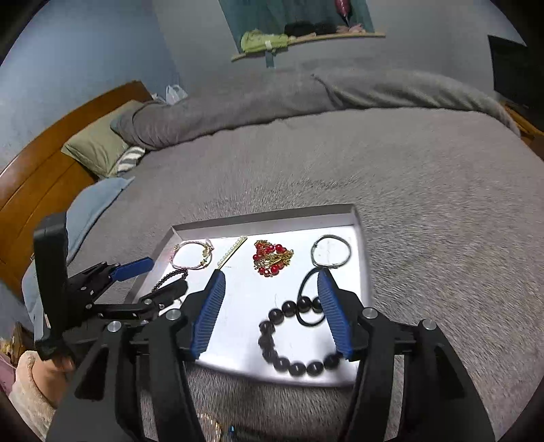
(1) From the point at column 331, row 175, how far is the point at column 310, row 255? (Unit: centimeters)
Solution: ~17.2cm.
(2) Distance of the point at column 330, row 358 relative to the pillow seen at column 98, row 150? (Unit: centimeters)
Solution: ~130.6cm.
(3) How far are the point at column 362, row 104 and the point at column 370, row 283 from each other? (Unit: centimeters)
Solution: ~60.2cm.
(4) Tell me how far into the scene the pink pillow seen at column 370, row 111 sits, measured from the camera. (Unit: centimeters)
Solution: There isn't a pink pillow in this view.
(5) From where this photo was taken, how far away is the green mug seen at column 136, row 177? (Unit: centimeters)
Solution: No green mug in view, so I can't say.
